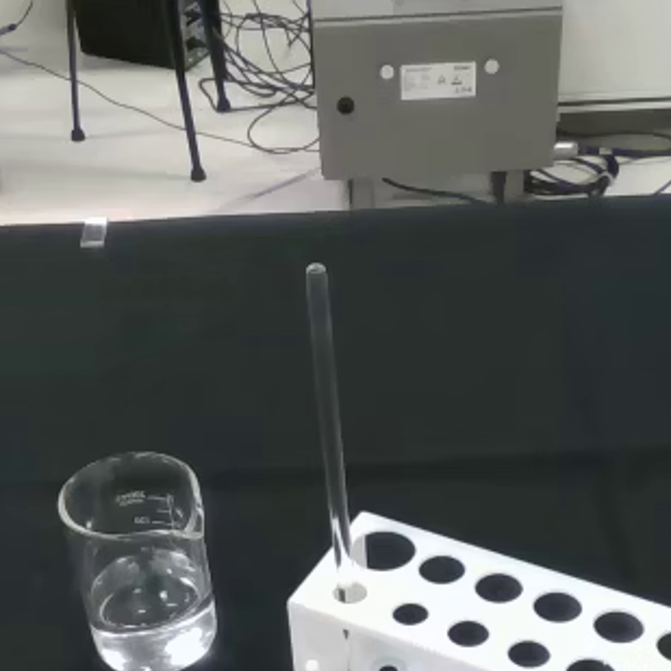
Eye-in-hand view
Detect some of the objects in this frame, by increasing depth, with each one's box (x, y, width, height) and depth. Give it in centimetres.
1. glass stirring rod: [306, 265, 54, 339]; 50.6 cm
2. gray metal box: [313, 0, 249, 180]; 243.6 cm

